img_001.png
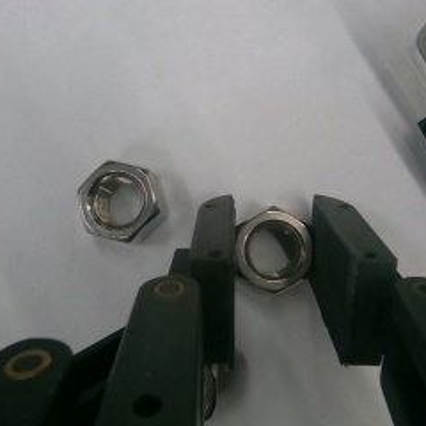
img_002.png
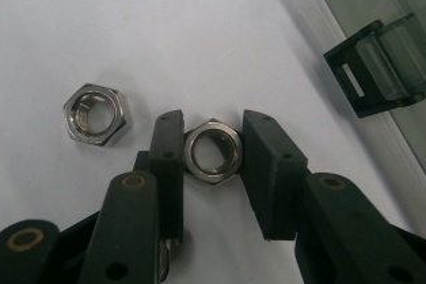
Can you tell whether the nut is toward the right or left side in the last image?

left

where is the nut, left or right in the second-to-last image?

left

